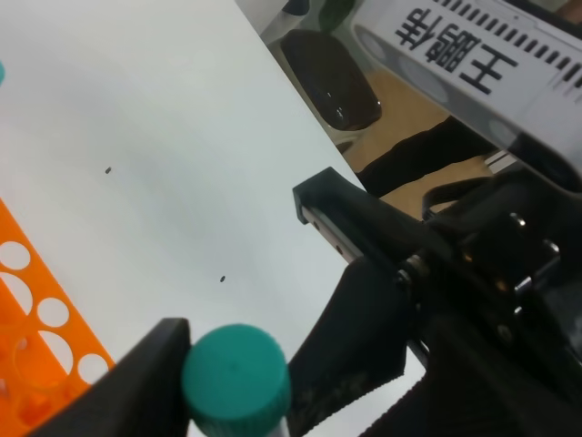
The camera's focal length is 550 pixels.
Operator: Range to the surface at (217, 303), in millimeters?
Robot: Approximately 423 mm.
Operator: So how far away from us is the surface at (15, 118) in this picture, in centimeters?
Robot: Estimated at 38.4 cm.
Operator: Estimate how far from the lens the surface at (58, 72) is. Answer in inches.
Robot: 16.8 in, roughly.
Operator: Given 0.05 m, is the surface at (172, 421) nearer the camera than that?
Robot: nope
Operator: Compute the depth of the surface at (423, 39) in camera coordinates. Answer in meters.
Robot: It's about 0.134 m away.
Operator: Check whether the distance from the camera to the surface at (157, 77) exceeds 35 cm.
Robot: yep
